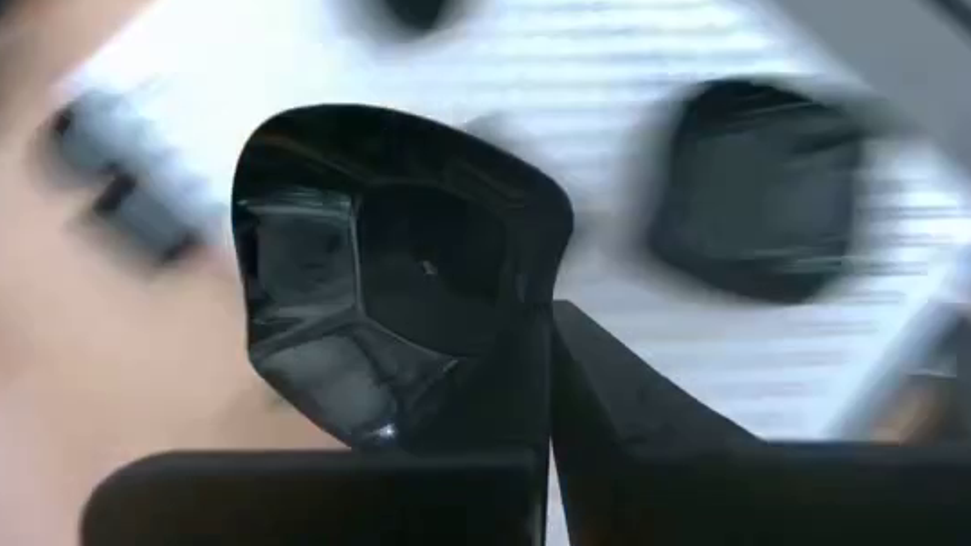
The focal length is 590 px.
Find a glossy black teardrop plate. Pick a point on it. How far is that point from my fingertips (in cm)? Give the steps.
Where the fingertips would meet: pixel (547, 326), depth ≈ 10.9 cm
Glossy black teardrop plate: pixel (400, 224), depth ≈ 14.9 cm
Ahead = object depth - fingertip depth = 14.9 - 10.9 = 4.0 cm
Right of the fingertips ≈ -3.3 cm
Down from the fingertips ≈ -1.9 cm
Distance = sqrt(ahead^2 + right^2 + down^2) = sqrt(4.0^2 + (-3.3)^2 + (-1.9)^2) = 5.5 cm
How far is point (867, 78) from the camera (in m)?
0.379
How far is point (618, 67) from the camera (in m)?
0.243
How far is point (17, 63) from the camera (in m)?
0.373
